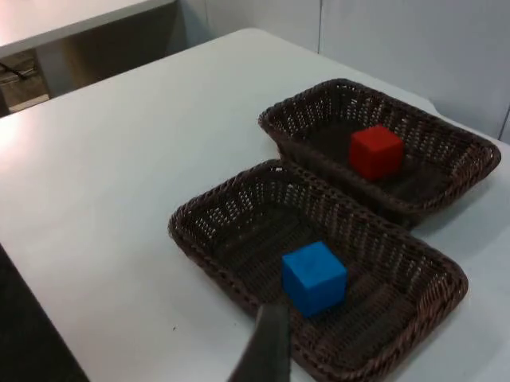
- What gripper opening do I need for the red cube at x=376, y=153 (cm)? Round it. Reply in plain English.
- To fit around the red cube at x=376, y=153, the fingers should spread 7 cm.
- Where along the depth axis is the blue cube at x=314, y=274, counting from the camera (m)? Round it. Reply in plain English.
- From the lens, the blue cube at x=314, y=274 is about 0.49 m away.
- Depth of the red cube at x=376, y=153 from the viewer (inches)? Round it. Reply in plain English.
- Looking through the camera, the red cube at x=376, y=153 is about 25 in away.
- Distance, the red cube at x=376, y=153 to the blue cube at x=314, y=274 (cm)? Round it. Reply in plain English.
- The direct distance between the red cube at x=376, y=153 and the blue cube at x=314, y=274 works out to 22 cm.
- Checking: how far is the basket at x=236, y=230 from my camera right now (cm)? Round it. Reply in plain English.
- Measured from the camera, the basket at x=236, y=230 is 61 cm away.
